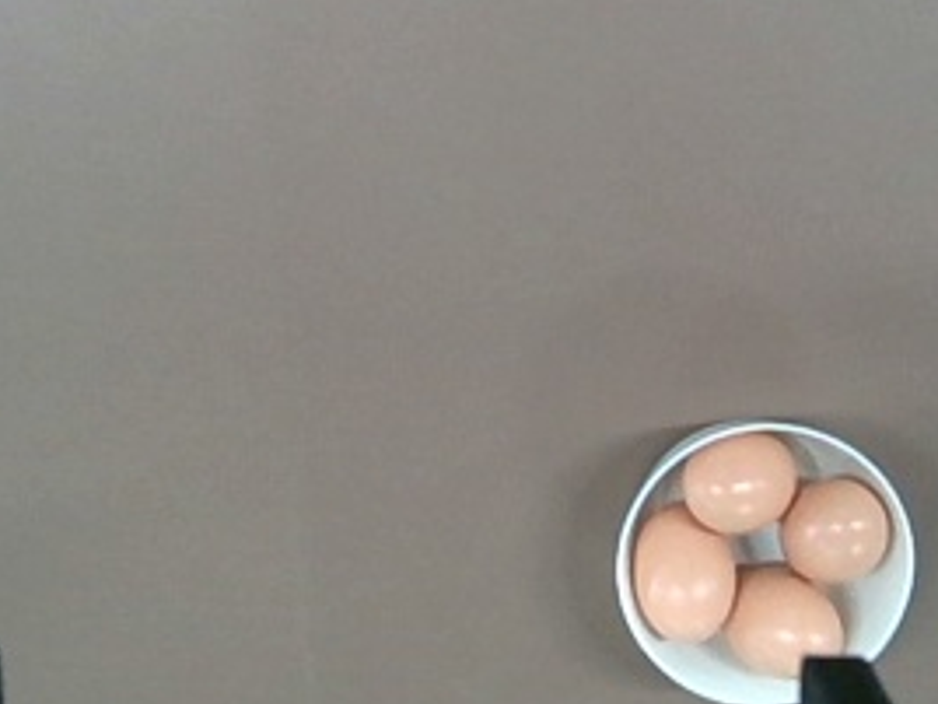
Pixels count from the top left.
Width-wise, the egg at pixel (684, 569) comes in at four centimetres.
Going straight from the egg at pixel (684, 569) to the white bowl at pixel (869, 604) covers eight centimetres.
